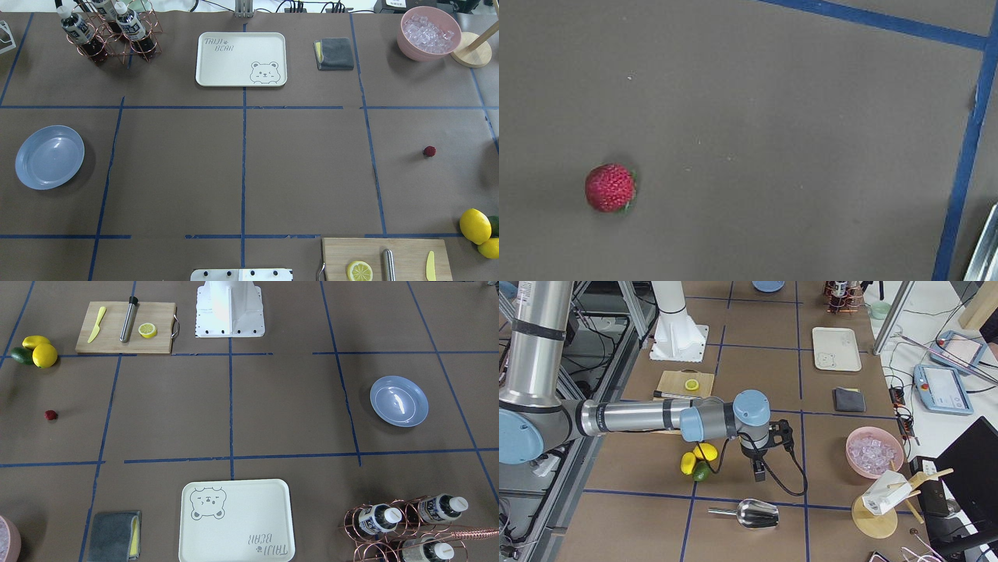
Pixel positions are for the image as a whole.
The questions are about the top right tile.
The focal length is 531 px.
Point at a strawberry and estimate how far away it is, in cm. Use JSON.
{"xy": [610, 189], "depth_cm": 34.6}
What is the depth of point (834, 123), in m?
0.36
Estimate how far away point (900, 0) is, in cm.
36.8
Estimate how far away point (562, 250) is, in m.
0.37
